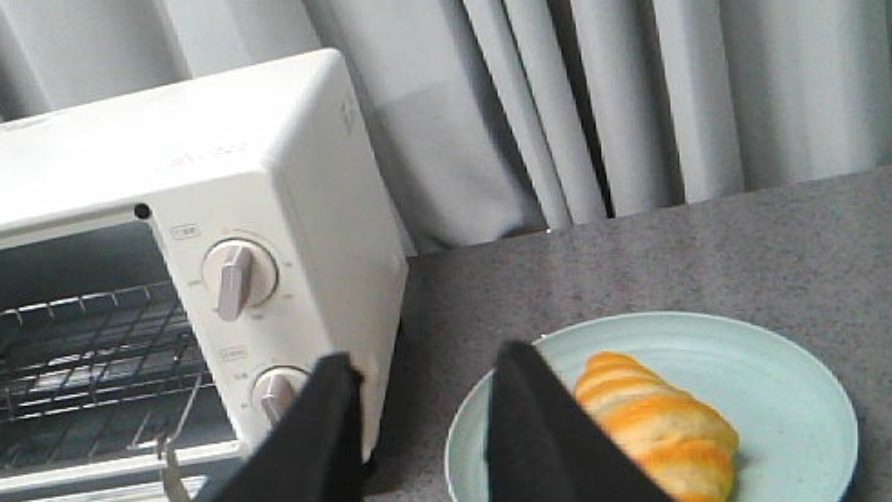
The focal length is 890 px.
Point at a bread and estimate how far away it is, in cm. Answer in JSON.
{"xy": [660, 433], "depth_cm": 41.2}
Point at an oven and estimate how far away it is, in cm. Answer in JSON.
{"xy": [295, 211], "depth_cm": 43.7}
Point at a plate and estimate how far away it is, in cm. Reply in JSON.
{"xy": [783, 430], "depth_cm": 45.3}
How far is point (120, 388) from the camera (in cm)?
61.3
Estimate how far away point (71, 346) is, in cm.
67.7
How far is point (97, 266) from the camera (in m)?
0.674
